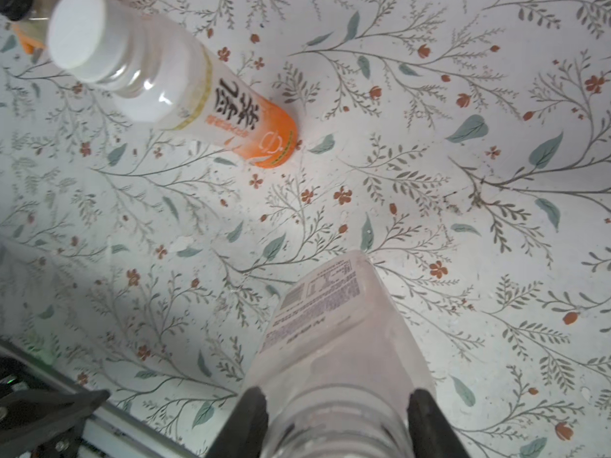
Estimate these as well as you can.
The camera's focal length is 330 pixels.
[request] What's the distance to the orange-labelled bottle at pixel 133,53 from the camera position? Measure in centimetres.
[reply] It's 16.1cm away.
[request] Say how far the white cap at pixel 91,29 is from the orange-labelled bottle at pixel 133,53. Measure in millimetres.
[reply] Approximately 18mm.
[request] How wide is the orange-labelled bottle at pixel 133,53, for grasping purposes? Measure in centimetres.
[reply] Something like 5.3cm.
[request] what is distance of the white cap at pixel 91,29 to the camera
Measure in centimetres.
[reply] It's about 14.8cm away.
